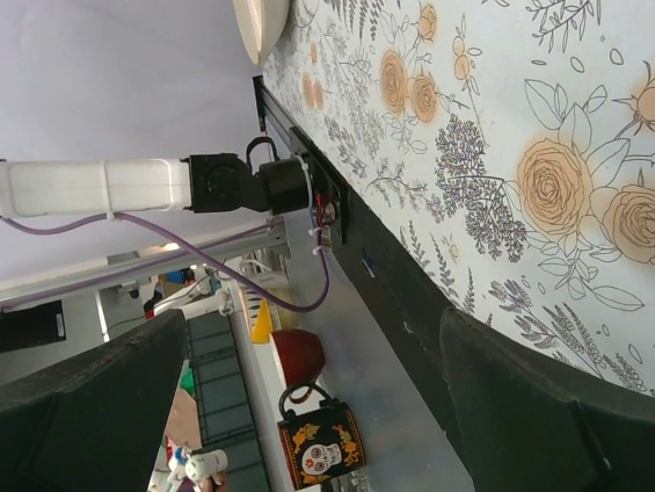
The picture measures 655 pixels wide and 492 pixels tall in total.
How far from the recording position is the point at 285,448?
26.16 inches

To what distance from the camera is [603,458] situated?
0.063 meters

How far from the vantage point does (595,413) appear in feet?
0.215

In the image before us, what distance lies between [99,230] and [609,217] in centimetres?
83.6

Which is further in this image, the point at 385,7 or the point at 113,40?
the point at 113,40

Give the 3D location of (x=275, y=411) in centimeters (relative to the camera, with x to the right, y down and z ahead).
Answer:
(-28.7, 90.6, 246.5)

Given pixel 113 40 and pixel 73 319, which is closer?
pixel 113 40

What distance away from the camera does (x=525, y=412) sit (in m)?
0.087

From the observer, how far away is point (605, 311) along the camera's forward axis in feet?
0.567

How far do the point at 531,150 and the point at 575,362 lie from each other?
0.092 metres

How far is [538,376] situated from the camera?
0.088 m

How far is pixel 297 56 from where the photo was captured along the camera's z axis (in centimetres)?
50.3

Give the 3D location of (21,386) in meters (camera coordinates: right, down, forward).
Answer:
(-0.056, 0.026, 0.080)

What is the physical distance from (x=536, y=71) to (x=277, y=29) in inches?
14.24

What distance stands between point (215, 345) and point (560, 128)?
299.0cm

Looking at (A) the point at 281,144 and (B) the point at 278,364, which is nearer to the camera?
(A) the point at 281,144

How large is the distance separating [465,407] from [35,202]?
0.475 m

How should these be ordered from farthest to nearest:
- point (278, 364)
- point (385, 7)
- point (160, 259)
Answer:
1. point (160, 259)
2. point (278, 364)
3. point (385, 7)

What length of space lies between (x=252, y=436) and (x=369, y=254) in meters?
2.218

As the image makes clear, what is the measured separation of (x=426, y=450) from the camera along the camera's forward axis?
15.89 inches

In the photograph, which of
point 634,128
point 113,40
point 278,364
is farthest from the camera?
point 278,364

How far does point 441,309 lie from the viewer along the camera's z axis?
0.308 metres

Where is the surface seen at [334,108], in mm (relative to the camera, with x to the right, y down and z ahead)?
(6, -126, 423)
